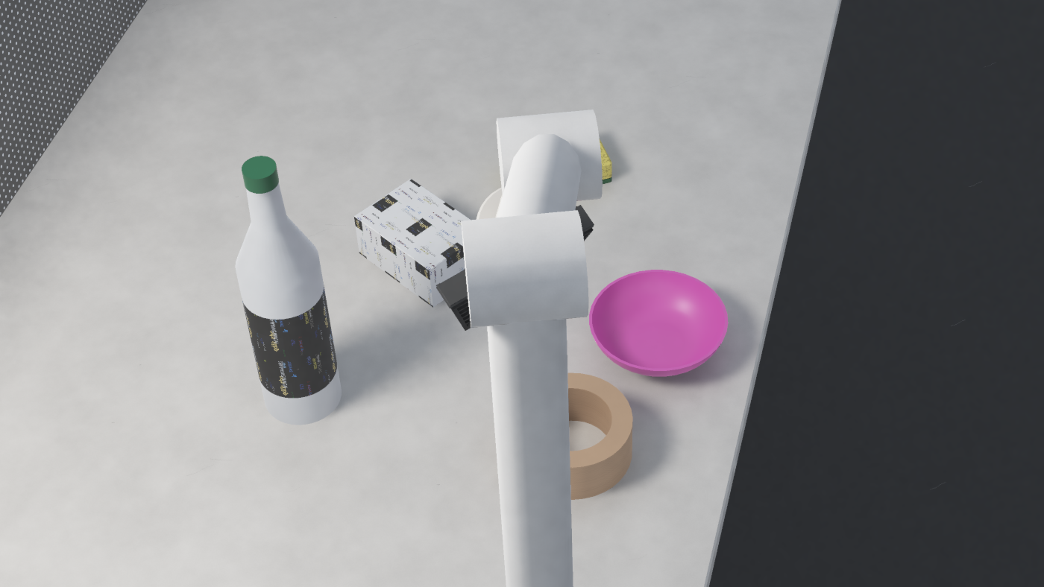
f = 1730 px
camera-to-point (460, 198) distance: 1.90 meters.
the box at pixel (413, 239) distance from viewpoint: 1.77 meters.
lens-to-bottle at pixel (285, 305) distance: 1.56 meters.
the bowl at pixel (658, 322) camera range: 1.75 meters.
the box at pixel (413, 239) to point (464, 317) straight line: 0.46 meters.
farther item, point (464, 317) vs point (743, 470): Point (743, 470).
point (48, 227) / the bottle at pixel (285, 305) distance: 0.45 meters.
